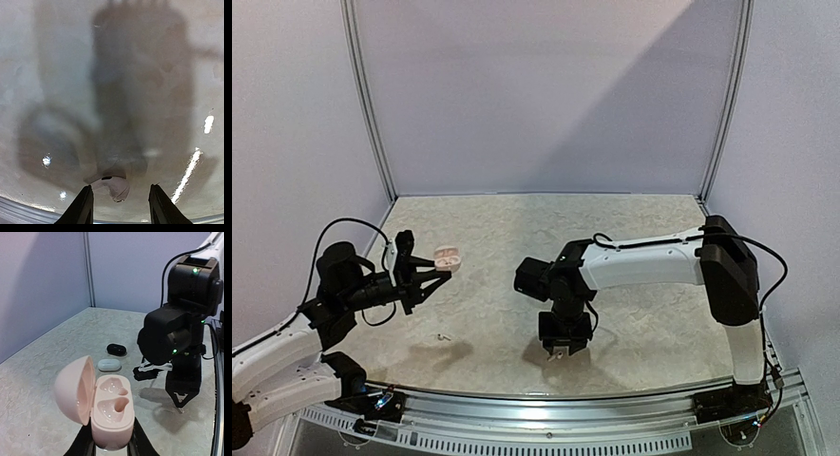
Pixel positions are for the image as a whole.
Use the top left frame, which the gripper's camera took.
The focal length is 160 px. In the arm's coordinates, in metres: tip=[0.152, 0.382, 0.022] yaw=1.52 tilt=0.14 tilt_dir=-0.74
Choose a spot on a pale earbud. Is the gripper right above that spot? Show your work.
Pale earbud: pixel (113, 186)
Spot straight below the gripper: (121, 193)
Error right in the picture ≈ -0.005 m
Error up in the picture ≈ 0.002 m
Picture right, in the arm's axes = (cos(yaw), sin(yaw)) = (cos(1.52), sin(1.52)) = (0.051, 0.999)
Picture up, in the arm's axes = (-sin(yaw), cos(yaw)) = (-0.999, 0.051)
Move = error right · picture right + error up · picture up = -0.005 · (0.051, 0.999) + 0.002 · (-0.999, 0.051) = (-0.002, -0.005) m
Goal = tip + move = (0.152, 0.382) + (-0.002, -0.005) = (0.150, 0.377) m
Distance to move = √((-0.002)² + (-0.005)²) = 0.005 m
Lined up (within 0.02 m)? 0.005 < 0.02, so yes
